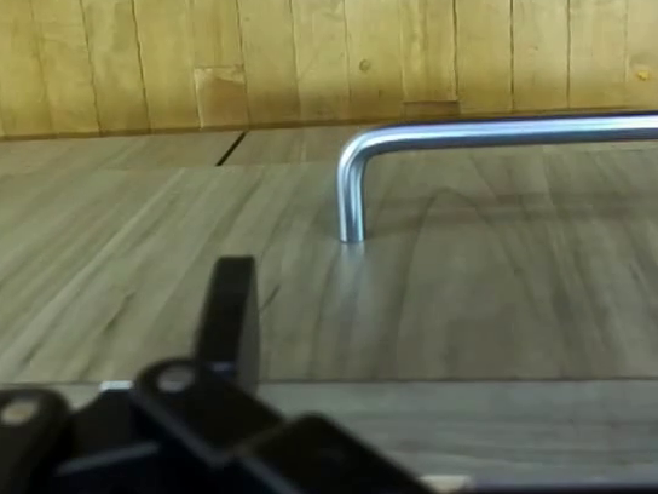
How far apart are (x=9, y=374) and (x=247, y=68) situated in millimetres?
868

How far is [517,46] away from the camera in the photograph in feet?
3.16

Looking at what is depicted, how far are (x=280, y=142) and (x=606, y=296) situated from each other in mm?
678

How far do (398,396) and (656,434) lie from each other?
4.5cm

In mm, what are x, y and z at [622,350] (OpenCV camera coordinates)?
(55, 19, 167)

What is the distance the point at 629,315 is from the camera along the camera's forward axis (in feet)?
0.59

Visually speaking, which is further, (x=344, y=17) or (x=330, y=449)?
(x=344, y=17)

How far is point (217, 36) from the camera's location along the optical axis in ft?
3.29

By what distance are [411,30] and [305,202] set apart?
75.0 cm

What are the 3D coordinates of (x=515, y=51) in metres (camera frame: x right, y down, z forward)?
(0.205, -0.215, 0.964)

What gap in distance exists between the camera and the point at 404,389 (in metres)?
0.16

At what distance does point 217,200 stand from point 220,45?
30.23 inches

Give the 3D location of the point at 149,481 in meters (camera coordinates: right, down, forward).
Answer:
(-0.023, 0.030, 0.118)

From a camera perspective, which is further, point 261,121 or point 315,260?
point 261,121

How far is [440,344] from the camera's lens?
17.4 centimetres

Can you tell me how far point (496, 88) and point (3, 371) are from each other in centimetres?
86.6

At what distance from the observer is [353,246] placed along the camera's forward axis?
23.0cm

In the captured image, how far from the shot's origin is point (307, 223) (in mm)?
248

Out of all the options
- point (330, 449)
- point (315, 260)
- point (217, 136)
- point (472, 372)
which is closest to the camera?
point (330, 449)

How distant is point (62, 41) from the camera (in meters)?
1.02

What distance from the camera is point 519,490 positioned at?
0.327 feet

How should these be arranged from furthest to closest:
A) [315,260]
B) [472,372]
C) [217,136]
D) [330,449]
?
1. [217,136]
2. [315,260]
3. [472,372]
4. [330,449]

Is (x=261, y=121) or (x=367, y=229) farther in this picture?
(x=261, y=121)
